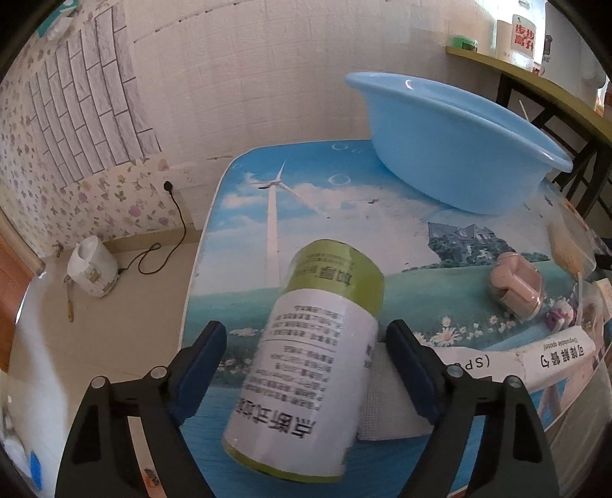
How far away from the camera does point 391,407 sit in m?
0.080

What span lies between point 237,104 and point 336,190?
541mm

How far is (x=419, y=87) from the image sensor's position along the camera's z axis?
240mm

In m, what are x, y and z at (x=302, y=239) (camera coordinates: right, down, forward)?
(-0.002, -0.015, 0.171)

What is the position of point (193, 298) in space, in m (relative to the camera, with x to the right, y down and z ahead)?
(-0.075, 0.026, 0.144)

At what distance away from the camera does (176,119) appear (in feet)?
1.758

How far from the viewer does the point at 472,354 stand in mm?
91

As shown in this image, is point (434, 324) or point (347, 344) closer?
point (347, 344)

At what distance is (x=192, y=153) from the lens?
25.16 inches

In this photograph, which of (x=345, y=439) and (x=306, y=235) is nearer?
(x=345, y=439)

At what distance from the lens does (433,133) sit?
13.0 cm

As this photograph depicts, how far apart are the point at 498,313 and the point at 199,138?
30.81 inches

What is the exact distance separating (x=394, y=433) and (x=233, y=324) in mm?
104

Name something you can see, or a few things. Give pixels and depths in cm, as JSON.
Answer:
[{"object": "worktop", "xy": [214, 238], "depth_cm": 17.9}, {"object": "blue basin", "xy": [451, 153], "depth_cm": 13.3}]

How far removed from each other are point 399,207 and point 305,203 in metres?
0.083

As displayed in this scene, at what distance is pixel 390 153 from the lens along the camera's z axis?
0.187 m

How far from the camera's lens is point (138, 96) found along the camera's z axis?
44.0cm

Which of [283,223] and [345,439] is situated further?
[283,223]
